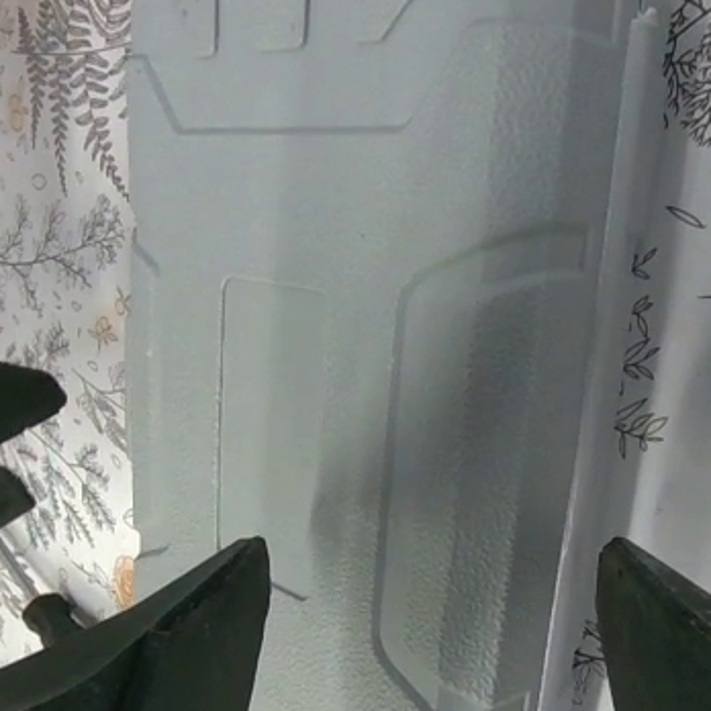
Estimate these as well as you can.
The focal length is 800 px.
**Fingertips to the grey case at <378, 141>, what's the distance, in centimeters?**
About 7.4 centimeters straight-line.

